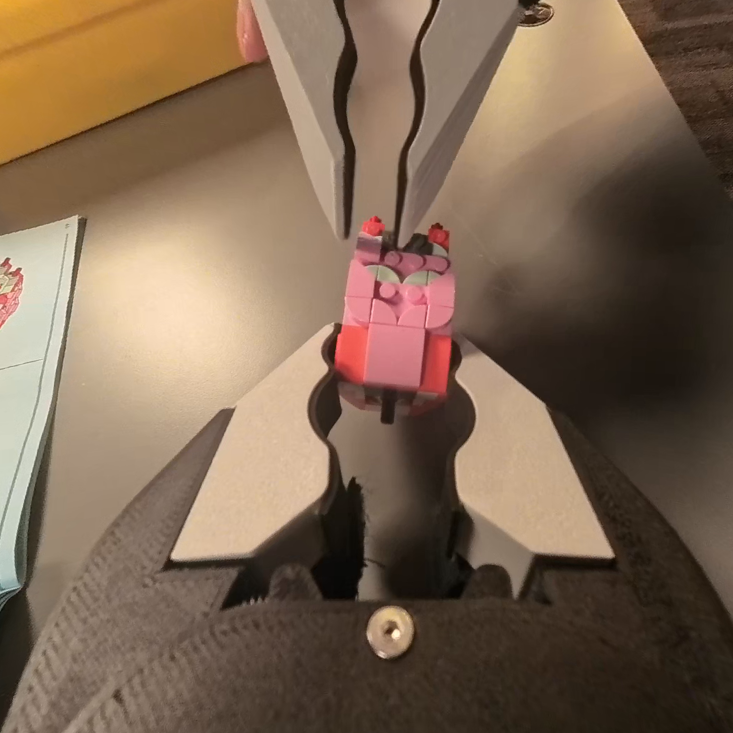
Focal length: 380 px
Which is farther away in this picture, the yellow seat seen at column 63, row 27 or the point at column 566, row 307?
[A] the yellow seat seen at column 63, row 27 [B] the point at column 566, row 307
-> A
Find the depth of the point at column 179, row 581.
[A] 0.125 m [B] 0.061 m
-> B
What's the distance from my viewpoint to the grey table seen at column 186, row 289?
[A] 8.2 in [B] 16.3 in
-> A
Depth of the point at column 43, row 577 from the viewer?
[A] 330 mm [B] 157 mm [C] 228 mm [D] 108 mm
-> B
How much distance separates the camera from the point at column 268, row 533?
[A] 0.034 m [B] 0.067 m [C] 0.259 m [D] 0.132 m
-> B
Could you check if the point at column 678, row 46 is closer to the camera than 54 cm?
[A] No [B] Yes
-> A
